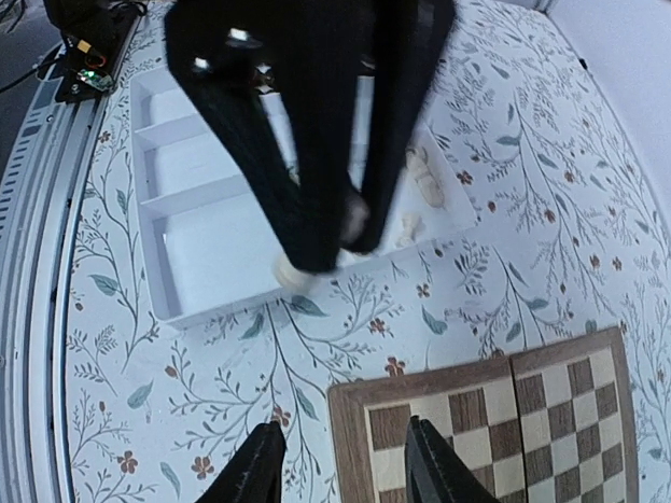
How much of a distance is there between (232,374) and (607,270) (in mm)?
393

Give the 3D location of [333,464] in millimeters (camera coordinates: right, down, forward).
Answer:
(-2, 159, 243)

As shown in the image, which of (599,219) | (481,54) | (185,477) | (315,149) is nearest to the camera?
(315,149)

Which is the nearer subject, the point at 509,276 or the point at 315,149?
the point at 315,149

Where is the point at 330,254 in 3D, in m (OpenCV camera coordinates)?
(-0.001, 0.001, 0.097)

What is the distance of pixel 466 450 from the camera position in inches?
9.11

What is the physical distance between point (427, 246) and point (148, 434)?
0.916ft

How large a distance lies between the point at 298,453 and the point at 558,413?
0.697 ft

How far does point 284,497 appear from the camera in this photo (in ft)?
0.754

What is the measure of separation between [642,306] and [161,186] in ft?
1.737

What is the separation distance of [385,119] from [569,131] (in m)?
0.451

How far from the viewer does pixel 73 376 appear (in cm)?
24.0

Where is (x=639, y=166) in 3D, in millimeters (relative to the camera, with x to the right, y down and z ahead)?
(449, -125, 404)

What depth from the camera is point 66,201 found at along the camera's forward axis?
294 millimetres

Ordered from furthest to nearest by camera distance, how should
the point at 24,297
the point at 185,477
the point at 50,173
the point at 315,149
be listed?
the point at 50,173, the point at 24,297, the point at 185,477, the point at 315,149

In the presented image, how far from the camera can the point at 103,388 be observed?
0.791ft

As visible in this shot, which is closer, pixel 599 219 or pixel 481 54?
pixel 599 219

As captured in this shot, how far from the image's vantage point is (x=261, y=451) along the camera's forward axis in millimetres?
78

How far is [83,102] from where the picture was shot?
0.338 metres

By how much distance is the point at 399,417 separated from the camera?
238mm

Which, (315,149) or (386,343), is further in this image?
(386,343)

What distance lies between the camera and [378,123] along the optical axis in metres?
0.086

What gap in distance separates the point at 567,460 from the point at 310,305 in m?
0.258
